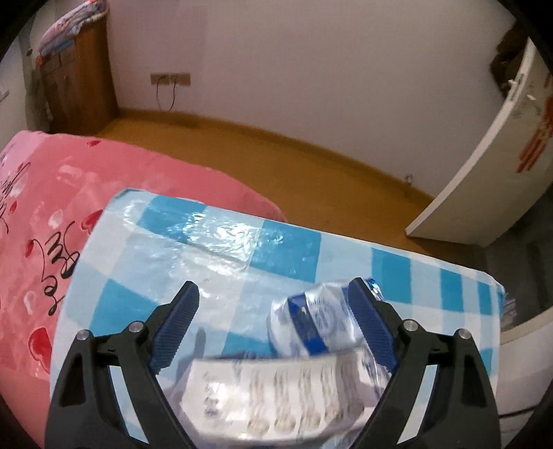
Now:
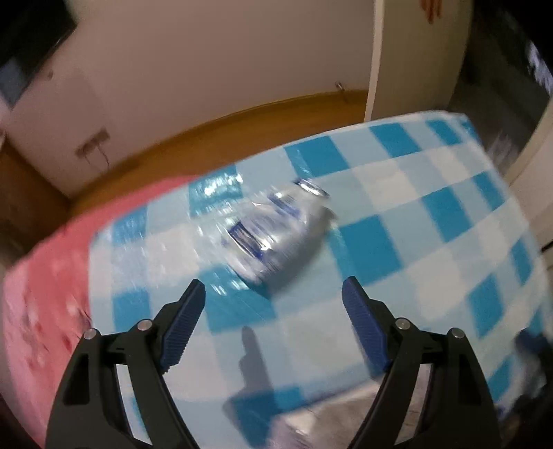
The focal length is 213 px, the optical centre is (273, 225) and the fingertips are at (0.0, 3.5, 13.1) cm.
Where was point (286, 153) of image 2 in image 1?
[371, 254]
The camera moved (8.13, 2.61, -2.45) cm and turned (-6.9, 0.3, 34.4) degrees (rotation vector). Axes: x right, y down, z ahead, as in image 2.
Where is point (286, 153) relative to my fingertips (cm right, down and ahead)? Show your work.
Same point in image 1: (371, 254)
Lens distortion: too large to triangulate
Depth by eye: about 22.8 cm
Right of the camera: about 1.4 cm
Down from the camera: about -8.0 cm
Offset = (right, down, depth) - fingertips = (1.4, -8.0, 22.8) - (0.0, 3.5, 13.1) = (1.4, -11.5, 9.7) cm
Between the fingers? no
